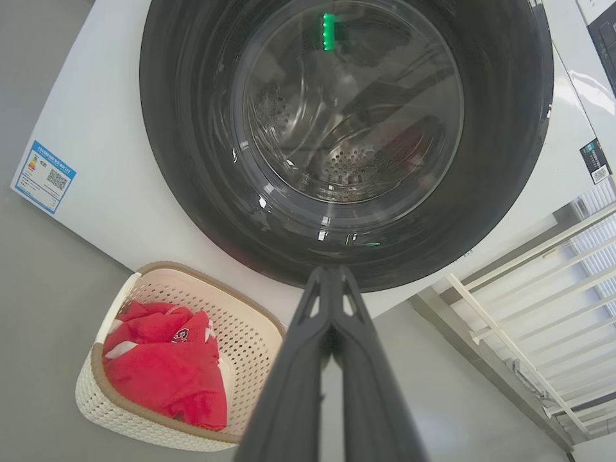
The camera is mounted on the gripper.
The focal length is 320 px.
Q: what is distance of pixel 214,404 to the camera
Answer in millimeters. Tell me briefly.
A: Looks like 397 mm.
Q: what is distance of the basket @ 130,420 to the camera
Answer in millimeters. Tell me briefly.
A: Looks like 365 mm.
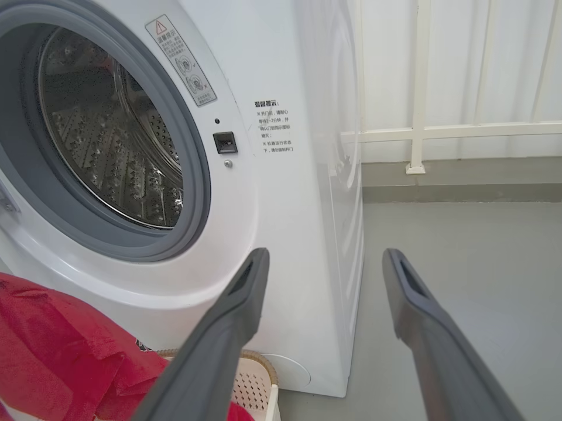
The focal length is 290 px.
Q: what is distance of the floor @ 384,234 to the camera
Answer in millimeters. Tell me briefly.
A: Looks like 854 mm.
Q: what is distance of pixel 5,30 to the camera
Answer in millimeters. Tell me briefly.
A: Looks like 309 mm.
